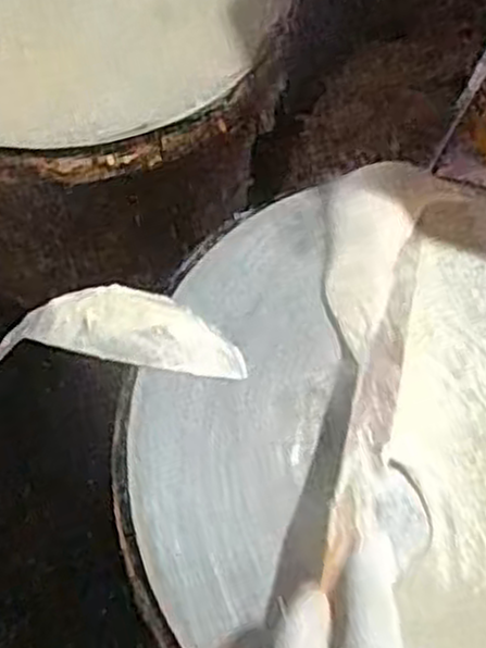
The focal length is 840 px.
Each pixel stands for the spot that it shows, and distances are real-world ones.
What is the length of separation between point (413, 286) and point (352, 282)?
0.04 m

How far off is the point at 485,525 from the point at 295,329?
6.43 inches

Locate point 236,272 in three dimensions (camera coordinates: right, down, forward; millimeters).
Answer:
(-4, -36, 579)

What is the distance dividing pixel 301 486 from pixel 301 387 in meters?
0.06

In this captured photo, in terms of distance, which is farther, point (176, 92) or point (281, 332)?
point (176, 92)

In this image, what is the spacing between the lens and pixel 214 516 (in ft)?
1.70

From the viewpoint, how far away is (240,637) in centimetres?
49.4

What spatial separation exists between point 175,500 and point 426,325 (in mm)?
193

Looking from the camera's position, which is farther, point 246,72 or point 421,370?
point 246,72

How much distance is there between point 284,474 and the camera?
0.53 meters

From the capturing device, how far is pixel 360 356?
53.4 centimetres

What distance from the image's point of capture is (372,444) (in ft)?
1.66

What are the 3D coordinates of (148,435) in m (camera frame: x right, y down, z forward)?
(-0.058, 0.067, 0.530)

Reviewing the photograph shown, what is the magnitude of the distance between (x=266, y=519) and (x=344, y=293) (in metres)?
0.15

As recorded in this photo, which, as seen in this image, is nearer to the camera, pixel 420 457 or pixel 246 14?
pixel 420 457

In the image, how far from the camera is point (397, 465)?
0.52 meters

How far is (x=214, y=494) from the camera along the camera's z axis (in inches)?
20.57

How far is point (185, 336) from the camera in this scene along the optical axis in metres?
0.33

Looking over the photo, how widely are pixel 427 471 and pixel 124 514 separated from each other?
0.604ft

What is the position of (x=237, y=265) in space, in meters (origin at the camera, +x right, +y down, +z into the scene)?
(-0.004, -0.040, 0.580)

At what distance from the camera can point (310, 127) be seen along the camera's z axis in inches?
36.60
